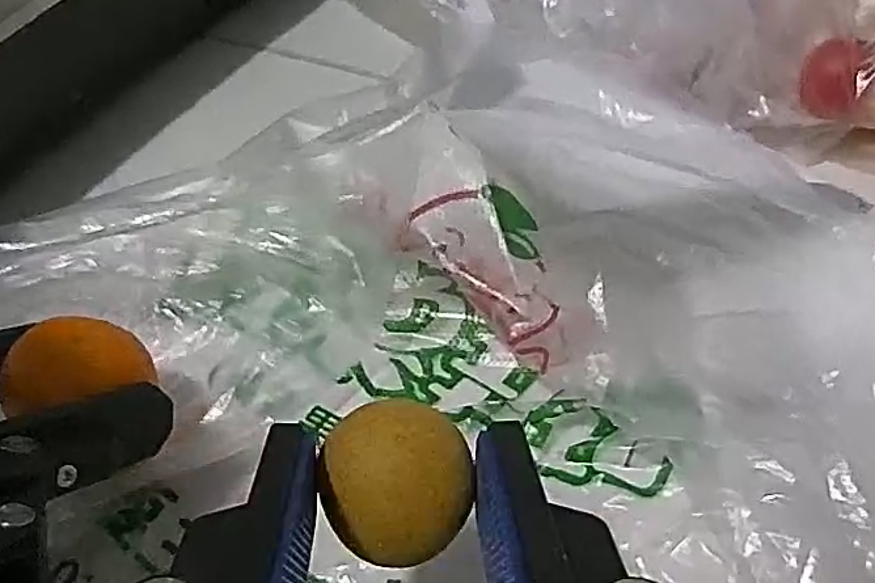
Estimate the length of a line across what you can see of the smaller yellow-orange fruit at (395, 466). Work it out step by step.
Actual size ≈ 2.7 cm
Endpoints: (395, 397), (395, 569)
Size in the image = 569 - 397 = 172 px
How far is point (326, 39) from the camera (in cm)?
37.0
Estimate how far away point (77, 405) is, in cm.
16.4
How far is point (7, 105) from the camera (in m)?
0.281
